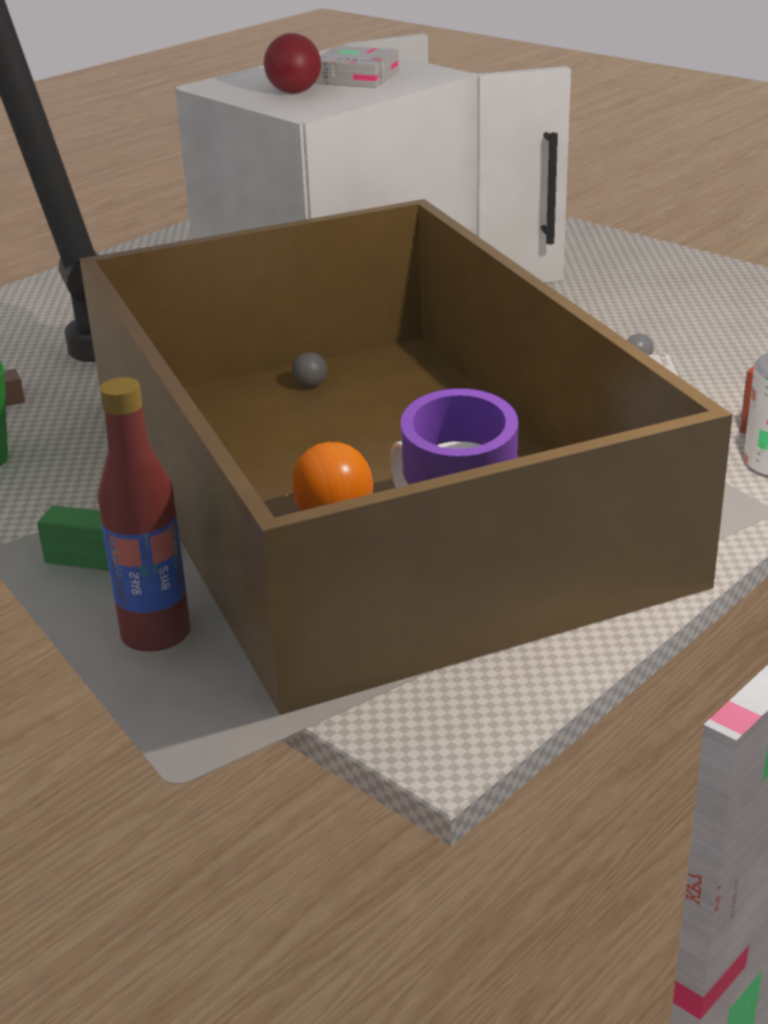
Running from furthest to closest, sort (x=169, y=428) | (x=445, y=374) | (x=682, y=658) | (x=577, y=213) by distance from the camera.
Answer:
(x=577, y=213) → (x=682, y=658) → (x=445, y=374) → (x=169, y=428)

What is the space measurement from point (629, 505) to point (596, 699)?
0.521 feet

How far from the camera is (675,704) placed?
2307 mm

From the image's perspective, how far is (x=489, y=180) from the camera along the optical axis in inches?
67.70

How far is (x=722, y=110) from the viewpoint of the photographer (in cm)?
528.4

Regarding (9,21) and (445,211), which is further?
(445,211)

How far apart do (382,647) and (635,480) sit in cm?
24.2

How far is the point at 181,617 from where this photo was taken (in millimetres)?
1156

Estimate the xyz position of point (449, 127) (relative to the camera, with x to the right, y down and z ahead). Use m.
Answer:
(0.078, -0.459, 1.657)

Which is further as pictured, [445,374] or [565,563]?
[445,374]

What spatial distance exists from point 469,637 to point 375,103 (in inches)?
28.33

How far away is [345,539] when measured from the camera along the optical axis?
3.358 ft

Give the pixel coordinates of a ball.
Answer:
[309,370]

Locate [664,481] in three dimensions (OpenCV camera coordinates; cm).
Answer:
(22.7, -2.5, 112.3)

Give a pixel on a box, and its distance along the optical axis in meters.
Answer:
[358,66], 1.615 meters

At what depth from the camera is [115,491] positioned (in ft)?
3.551

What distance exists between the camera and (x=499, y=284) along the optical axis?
1.432 meters

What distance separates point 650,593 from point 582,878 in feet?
3.045

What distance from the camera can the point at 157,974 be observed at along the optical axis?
6.115 ft
